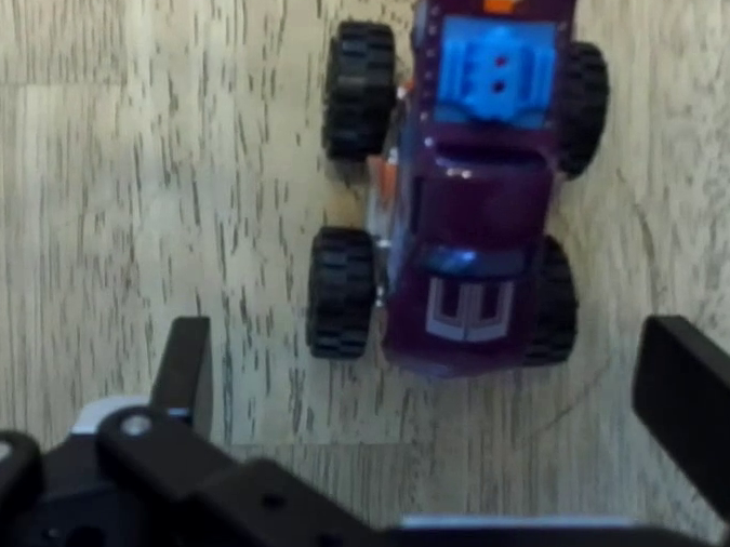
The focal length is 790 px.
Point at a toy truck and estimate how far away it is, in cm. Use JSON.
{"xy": [468, 138], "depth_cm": 12.4}
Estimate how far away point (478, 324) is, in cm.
12.7
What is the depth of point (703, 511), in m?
0.19
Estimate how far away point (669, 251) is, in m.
0.17
